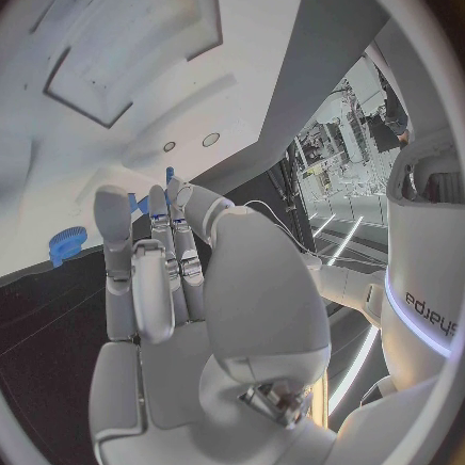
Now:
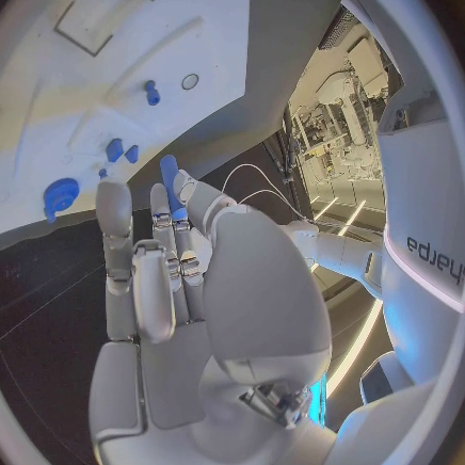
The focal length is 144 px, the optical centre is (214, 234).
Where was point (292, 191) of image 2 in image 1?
[294, 219]
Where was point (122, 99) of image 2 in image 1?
[138, 160]
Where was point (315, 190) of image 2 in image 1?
[313, 207]
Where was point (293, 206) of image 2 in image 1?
[296, 237]
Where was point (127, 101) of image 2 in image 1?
[143, 161]
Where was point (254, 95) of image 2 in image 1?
[266, 138]
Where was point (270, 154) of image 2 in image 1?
[273, 182]
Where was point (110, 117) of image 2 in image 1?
[124, 176]
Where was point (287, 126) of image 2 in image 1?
[290, 156]
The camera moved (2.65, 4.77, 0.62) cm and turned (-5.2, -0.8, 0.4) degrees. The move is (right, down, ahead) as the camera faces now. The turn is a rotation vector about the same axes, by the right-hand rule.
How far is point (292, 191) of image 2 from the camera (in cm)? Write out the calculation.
Match in image 1: (294, 219)
Lens distortion: too large to triangulate
Depth by eye ≈ 61.7 cm
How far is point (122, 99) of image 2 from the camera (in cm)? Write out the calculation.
Match in image 1: (138, 160)
Lens distortion: too large to triangulate
Depth by eye ≈ 10.6 cm
